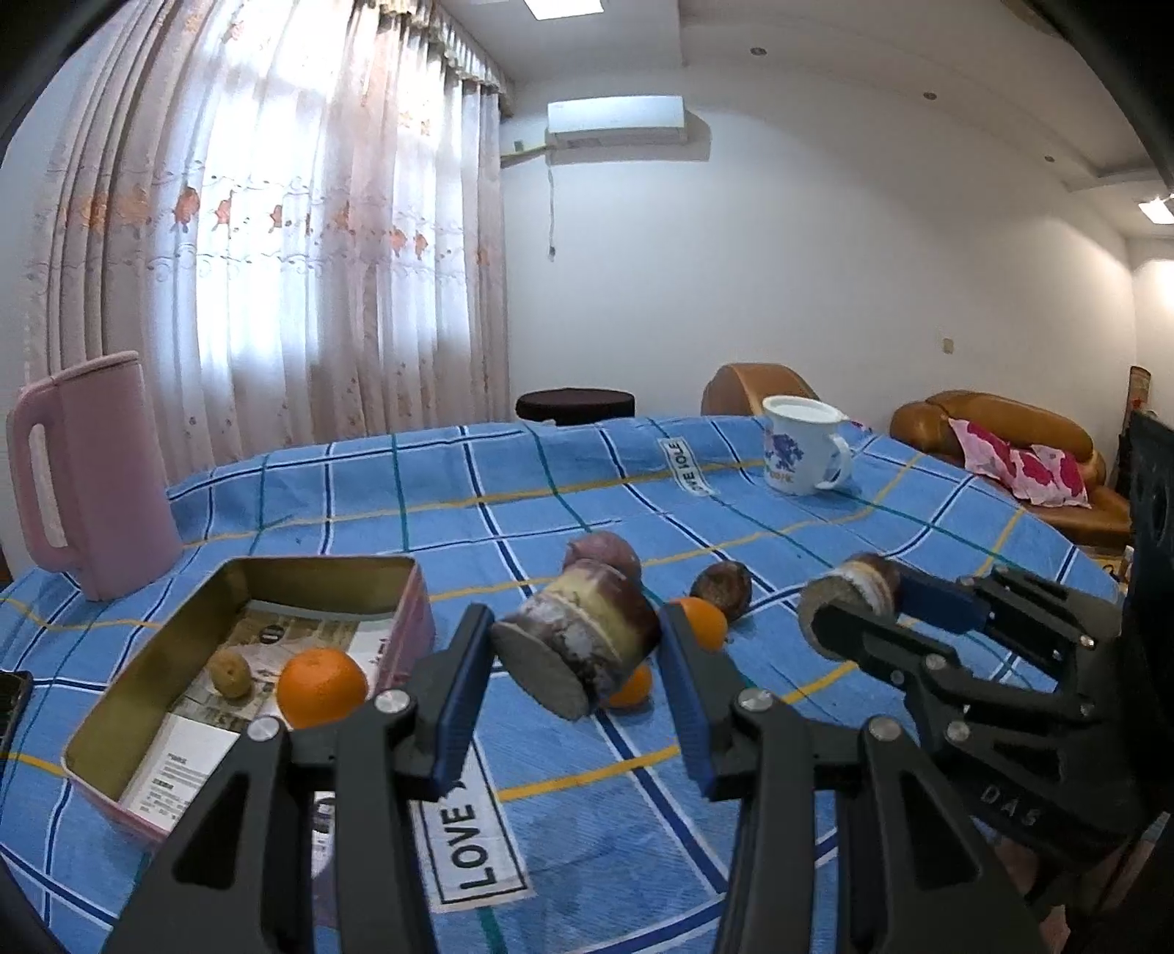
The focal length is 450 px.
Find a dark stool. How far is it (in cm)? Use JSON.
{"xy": [577, 406], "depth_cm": 211.9}
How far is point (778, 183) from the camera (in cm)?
194.2
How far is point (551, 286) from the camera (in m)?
2.44
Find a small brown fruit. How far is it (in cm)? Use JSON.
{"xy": [232, 674], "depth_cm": 17.7}
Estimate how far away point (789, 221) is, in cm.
202.3
